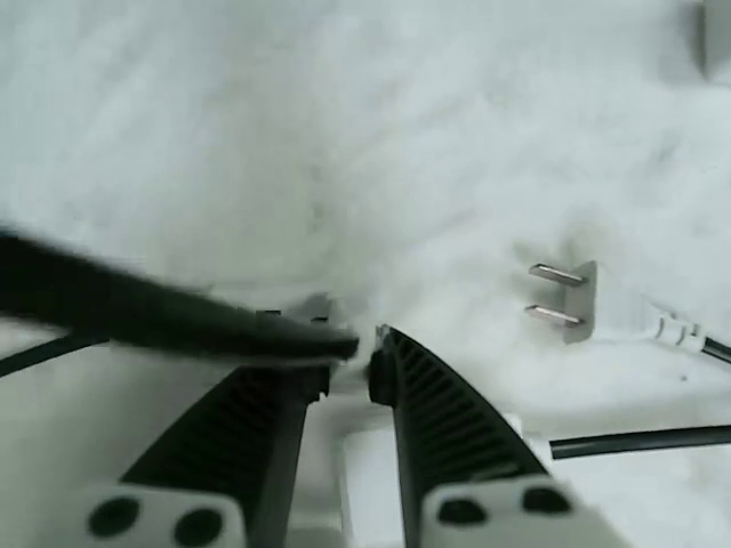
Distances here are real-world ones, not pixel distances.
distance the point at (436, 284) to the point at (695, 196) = 8.3 cm
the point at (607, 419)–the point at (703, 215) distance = 6.8 cm
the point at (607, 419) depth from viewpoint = 14.9 cm
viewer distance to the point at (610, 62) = 16.4 cm
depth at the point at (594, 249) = 15.6 cm
